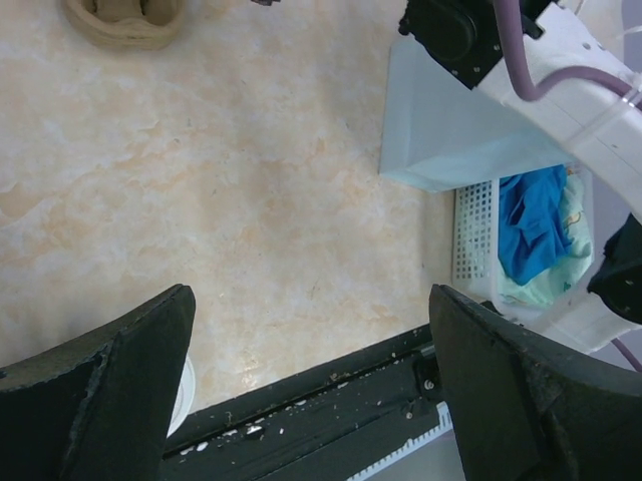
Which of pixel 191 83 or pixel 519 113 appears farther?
pixel 191 83

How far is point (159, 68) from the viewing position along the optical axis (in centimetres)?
47.2

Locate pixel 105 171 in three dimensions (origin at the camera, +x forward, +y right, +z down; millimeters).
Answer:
(431, -218, -69)

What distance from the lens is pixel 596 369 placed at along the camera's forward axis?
0.262 feet

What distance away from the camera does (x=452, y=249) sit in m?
0.698

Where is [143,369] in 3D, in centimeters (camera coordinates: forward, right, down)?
(10.5, -4.4, 3.2)

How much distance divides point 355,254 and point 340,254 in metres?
0.025

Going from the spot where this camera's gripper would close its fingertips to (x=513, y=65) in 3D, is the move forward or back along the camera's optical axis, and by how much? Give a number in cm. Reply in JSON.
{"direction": "forward", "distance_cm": 13.0}

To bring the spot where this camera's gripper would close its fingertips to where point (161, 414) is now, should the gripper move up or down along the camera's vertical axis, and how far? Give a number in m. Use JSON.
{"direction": "down", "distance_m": 0.028}

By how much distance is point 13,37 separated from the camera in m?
0.398

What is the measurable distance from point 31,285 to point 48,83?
19.5 centimetres

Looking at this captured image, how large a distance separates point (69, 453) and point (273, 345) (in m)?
0.450

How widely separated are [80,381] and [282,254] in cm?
45.6

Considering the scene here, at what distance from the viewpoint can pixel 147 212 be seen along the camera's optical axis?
45.0cm

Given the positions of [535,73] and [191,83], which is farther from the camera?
[191,83]

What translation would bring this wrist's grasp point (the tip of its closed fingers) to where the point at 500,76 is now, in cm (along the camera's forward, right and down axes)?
(15.5, 12.9, -13.4)

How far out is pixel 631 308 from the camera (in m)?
0.350

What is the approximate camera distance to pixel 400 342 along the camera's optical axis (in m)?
0.625

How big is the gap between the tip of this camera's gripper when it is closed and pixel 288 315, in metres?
0.388

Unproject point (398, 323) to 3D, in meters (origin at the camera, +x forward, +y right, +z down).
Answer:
(0.623, 0.111, 0.119)

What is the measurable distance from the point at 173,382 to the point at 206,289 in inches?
14.14

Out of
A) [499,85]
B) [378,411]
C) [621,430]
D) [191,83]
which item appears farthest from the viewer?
[378,411]

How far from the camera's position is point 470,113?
50.6 centimetres

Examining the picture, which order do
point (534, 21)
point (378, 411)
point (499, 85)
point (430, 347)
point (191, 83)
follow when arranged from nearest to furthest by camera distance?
point (534, 21)
point (499, 85)
point (191, 83)
point (378, 411)
point (430, 347)

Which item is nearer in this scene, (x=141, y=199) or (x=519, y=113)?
(x=519, y=113)

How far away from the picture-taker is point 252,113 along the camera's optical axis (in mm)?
528

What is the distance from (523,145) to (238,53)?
0.350 m
